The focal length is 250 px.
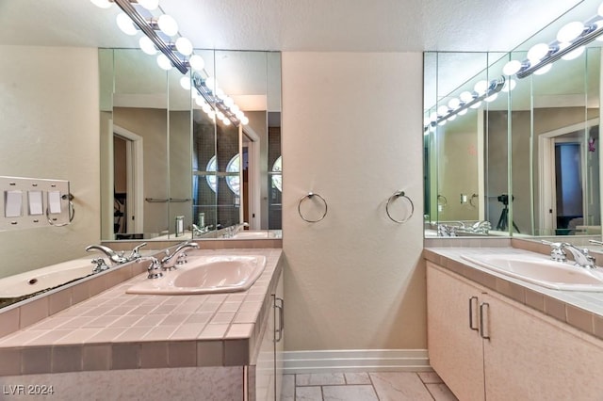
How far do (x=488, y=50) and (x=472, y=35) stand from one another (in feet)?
0.96

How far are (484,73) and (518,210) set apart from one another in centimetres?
105

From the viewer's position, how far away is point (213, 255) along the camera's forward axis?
4.98ft

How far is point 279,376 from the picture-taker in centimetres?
130

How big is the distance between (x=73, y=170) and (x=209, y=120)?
1068 mm

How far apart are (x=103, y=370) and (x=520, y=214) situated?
235cm

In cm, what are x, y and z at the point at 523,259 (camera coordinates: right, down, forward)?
(128, 34, 143)

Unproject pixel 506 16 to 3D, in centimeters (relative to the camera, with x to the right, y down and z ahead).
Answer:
(119, -107, 144)

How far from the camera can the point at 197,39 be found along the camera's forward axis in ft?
5.33

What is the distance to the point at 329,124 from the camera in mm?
1748

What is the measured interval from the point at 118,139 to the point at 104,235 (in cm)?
43

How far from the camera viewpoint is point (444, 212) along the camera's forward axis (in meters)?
1.86

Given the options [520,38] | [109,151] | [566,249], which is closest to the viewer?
[109,151]

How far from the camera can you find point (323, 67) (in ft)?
5.74

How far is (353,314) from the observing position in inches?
68.6

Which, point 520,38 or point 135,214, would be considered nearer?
point 135,214

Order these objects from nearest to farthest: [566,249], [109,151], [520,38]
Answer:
[109,151] → [566,249] → [520,38]

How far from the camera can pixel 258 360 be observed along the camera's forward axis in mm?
740

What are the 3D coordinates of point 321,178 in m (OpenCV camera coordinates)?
(0.14, -0.16, 1.75)

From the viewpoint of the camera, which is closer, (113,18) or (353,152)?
(113,18)

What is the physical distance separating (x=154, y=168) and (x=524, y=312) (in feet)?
6.09

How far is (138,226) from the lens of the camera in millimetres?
1261

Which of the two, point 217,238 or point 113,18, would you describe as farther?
point 217,238
